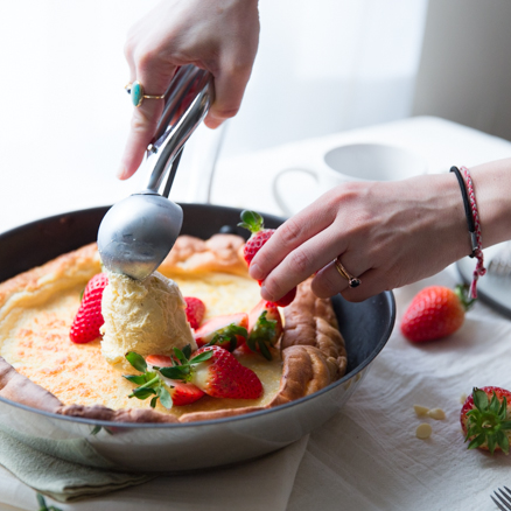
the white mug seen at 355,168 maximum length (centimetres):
13
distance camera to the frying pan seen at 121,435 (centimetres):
44
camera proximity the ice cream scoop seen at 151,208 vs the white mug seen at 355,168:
ice cream scoop
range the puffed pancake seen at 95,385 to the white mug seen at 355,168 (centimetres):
32
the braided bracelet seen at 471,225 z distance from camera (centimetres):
52
